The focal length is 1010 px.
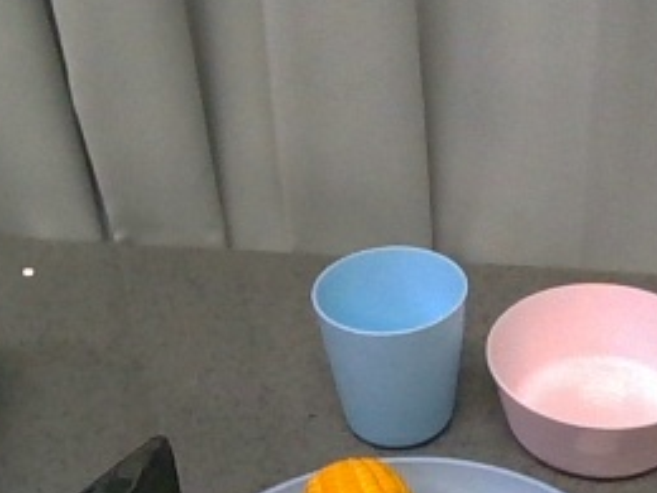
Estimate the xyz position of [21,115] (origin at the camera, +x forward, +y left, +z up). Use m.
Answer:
(0.696, 0.198, 0.086)

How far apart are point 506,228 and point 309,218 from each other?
5.20 inches

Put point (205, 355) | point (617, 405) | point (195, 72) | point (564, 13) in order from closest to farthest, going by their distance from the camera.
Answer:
1. point (617, 405)
2. point (564, 13)
3. point (205, 355)
4. point (195, 72)

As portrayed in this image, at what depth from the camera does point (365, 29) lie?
592 mm

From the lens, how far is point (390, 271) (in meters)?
0.538

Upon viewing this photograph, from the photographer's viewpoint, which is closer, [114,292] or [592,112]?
[592,112]

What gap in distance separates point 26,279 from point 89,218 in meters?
0.063

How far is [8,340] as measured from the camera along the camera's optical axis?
648 millimetres

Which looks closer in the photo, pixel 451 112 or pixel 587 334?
pixel 587 334

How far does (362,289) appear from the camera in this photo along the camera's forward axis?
0.537m

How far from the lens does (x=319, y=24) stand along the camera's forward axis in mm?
595

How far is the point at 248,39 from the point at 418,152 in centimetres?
12.7

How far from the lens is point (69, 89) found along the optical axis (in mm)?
690

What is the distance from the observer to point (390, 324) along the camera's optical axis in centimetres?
55.0

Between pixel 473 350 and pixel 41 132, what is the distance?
1.066 ft

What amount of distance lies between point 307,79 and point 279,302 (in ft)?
0.464

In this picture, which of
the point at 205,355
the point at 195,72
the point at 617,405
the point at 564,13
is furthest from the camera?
the point at 195,72

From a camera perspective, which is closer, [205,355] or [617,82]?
[617,82]

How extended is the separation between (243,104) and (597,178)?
0.233 meters

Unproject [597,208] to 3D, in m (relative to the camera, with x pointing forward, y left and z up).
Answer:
(0.630, -0.172, 0.024)

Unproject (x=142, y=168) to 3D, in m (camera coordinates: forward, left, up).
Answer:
(0.693, 0.120, 0.052)

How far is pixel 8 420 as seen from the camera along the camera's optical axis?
583mm

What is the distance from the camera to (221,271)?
27.26 inches
